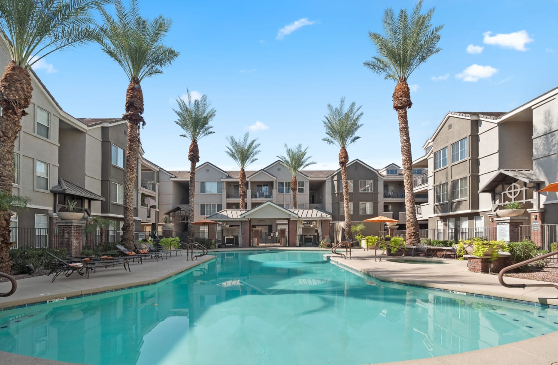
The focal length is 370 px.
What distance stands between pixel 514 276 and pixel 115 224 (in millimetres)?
19723

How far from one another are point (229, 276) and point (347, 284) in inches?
210

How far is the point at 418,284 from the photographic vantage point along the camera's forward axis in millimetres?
12258

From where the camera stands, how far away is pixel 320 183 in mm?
50812

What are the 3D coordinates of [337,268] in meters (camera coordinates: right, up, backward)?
(2.97, -4.37, -19.06)

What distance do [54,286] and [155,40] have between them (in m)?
15.1

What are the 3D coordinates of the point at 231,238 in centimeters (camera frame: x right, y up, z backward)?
(-492, -575, -3838)

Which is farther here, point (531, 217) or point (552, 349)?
point (531, 217)

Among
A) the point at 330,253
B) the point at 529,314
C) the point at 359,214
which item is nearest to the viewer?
the point at 529,314

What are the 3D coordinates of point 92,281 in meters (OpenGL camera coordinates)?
(-6.23, -3.29, -12.48)

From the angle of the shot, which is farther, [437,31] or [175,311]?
[437,31]

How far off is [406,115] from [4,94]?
2102 cm

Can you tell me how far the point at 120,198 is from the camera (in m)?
28.7

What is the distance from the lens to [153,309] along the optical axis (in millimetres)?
9695

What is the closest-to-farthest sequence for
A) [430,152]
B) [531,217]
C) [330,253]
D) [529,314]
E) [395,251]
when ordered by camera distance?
[529,314]
[531,217]
[395,251]
[330,253]
[430,152]

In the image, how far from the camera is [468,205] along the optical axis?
26.0m

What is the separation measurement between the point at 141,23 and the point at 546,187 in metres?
20.8

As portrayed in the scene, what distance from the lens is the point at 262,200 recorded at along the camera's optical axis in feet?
154

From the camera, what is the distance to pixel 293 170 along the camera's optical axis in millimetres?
45281

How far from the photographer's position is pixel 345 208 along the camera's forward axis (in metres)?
35.1

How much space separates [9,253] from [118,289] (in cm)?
495

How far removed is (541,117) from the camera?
64.9 ft

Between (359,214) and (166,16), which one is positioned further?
(359,214)
